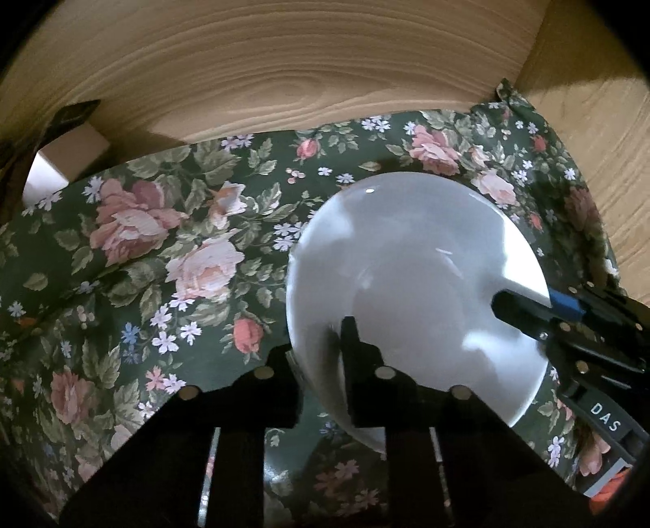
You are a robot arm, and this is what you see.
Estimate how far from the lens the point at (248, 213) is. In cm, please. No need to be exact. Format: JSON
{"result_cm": 17}
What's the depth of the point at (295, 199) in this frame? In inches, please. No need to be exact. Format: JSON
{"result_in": 7}
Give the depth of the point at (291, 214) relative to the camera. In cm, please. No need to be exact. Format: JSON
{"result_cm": 17}
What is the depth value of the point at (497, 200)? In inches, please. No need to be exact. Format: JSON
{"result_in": 8}
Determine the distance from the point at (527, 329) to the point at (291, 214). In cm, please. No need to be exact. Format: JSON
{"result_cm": 16}
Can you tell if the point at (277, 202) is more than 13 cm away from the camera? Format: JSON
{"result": true}
